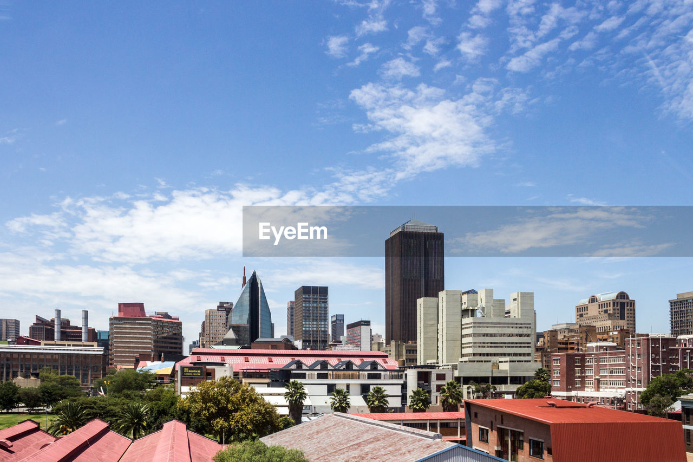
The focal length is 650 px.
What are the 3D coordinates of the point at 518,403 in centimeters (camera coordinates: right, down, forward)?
(1873, 1882, 7081)

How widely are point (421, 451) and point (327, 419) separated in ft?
99.0

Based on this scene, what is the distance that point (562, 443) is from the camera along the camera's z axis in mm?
56469

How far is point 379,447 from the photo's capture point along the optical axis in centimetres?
5741

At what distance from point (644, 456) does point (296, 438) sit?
1408 inches

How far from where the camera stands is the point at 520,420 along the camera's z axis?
6384 cm

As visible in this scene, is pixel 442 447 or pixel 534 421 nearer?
pixel 442 447

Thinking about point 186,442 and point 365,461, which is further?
point 186,442

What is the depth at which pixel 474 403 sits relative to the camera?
247ft

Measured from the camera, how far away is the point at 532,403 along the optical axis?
234ft

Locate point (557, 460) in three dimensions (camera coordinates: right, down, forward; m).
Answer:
(18.25, 19.87, 56.25)

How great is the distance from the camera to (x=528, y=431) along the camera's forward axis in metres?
61.8

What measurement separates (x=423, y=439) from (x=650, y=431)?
21.4m

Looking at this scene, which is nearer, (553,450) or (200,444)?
(553,450)

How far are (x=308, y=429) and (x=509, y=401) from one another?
23418mm

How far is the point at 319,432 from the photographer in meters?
72.5

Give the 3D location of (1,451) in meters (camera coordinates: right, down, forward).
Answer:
(-39.89, 25.47, 75.12)

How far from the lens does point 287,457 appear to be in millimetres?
51500

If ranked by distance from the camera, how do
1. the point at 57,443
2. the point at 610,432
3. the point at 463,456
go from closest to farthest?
the point at 463,456
the point at 610,432
the point at 57,443

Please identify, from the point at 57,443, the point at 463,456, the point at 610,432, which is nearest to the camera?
the point at 463,456

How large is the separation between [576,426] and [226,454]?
100ft

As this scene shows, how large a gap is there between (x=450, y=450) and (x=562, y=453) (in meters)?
13.8

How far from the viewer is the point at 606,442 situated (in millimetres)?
57094
